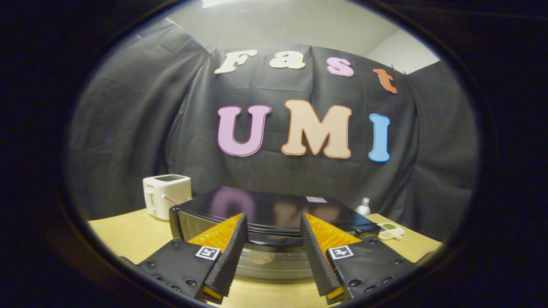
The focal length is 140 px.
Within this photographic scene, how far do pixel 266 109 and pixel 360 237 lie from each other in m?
0.664

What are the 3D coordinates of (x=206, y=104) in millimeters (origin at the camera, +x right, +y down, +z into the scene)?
(-411, -371, 683)

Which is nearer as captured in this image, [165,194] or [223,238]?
[223,238]

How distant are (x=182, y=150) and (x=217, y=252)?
81.4cm

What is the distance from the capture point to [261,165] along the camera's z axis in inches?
25.58

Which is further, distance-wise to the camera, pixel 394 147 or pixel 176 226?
pixel 394 147

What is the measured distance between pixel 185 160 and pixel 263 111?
54.5 centimetres

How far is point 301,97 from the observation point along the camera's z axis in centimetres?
62.8

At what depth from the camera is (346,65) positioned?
2.125ft

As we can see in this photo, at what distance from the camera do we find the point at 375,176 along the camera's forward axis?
62.5cm

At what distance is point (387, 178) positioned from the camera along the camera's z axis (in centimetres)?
61.9

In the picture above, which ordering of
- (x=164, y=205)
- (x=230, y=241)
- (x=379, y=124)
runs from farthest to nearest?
(x=379, y=124), (x=164, y=205), (x=230, y=241)

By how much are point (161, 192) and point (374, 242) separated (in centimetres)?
51.2

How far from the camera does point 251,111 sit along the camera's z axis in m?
0.647

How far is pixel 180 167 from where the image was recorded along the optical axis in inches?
26.93

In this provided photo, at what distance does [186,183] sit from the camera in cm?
47.6

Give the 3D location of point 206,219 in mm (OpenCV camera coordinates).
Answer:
(-95, 92, 156)

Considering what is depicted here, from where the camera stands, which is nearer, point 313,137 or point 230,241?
point 230,241

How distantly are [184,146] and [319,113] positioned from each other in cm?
75.9

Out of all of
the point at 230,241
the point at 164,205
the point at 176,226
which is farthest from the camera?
the point at 164,205

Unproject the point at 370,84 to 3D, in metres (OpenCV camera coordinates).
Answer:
(0.591, -0.543, 0.613)

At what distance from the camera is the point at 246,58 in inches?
27.70

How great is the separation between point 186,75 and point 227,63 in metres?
0.310
